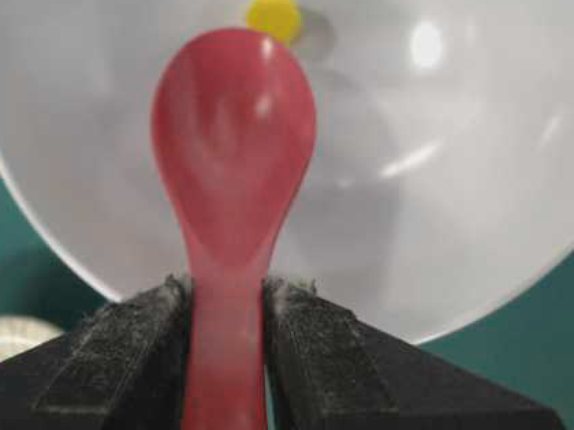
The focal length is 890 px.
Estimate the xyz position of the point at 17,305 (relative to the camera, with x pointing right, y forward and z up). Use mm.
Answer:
(-82, 267, -27)

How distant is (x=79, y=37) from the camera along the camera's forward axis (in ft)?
0.701

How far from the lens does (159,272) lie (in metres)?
0.195

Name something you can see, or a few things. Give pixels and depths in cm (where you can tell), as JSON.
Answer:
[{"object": "red-pink spoon", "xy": [228, 149]}, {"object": "white bowl", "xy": [520, 123], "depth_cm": 21.0}, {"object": "tiny yellow hexagonal prism block", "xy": [274, 15], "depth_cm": 21.8}]

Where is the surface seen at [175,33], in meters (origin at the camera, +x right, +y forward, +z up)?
(-0.029, 0.232, 0.047)

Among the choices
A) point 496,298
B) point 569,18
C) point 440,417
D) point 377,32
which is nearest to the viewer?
point 440,417

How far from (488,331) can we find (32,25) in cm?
14.3

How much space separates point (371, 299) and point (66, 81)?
88 mm

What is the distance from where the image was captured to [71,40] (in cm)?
21.1

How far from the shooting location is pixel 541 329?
24.4 centimetres

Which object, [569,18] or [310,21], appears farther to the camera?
[310,21]

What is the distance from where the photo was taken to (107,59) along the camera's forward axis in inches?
8.65

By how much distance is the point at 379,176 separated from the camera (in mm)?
225

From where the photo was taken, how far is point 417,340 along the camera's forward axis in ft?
0.583

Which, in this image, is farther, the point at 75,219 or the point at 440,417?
the point at 75,219

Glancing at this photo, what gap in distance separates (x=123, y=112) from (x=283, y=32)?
1.74 inches

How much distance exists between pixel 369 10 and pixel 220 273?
101 millimetres

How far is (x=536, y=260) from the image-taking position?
178 millimetres
